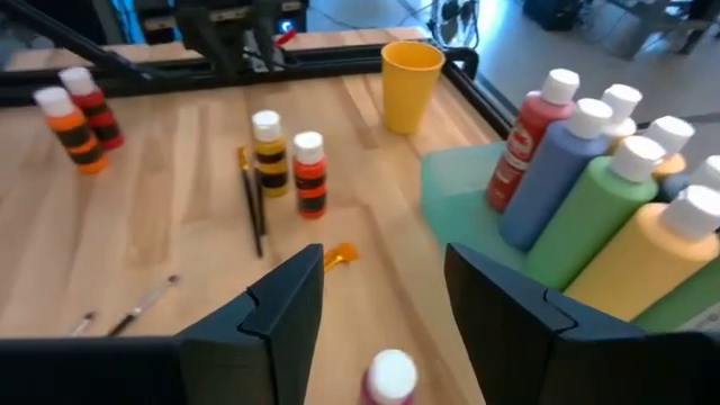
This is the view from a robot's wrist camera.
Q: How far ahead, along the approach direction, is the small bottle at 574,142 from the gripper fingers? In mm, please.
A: 198 millimetres.
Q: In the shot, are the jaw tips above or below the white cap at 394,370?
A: Above.
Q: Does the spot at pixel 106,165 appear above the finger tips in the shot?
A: Yes.
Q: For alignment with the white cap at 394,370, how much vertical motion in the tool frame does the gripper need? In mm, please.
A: Down by 105 millimetres.
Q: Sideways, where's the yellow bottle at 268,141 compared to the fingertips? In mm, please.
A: Left by 101 millimetres.
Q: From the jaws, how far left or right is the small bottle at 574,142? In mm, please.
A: Right by 168 millimetres.
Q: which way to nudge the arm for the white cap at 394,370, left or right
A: Right.
